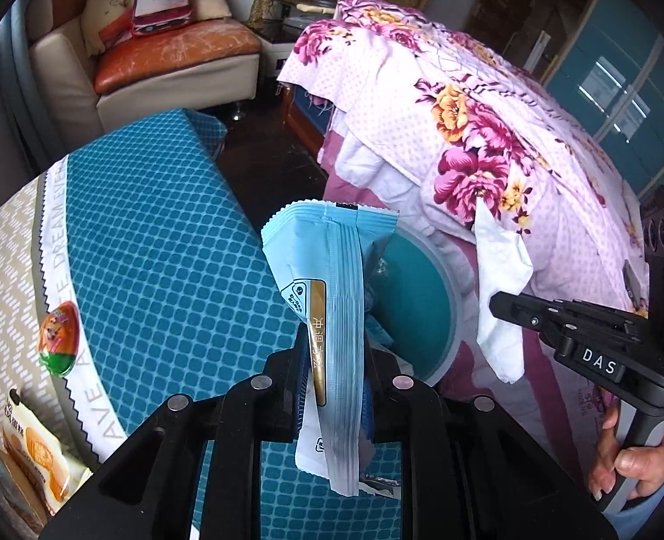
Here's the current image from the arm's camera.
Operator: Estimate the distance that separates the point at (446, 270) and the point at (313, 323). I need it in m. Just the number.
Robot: 0.295
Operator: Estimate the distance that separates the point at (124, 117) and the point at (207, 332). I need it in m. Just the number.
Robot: 0.980
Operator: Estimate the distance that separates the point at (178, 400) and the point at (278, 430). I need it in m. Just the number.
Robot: 0.031
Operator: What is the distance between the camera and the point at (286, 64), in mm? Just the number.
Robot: 546
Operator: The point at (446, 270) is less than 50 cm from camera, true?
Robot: yes
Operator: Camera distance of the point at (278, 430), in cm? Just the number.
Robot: 6.1
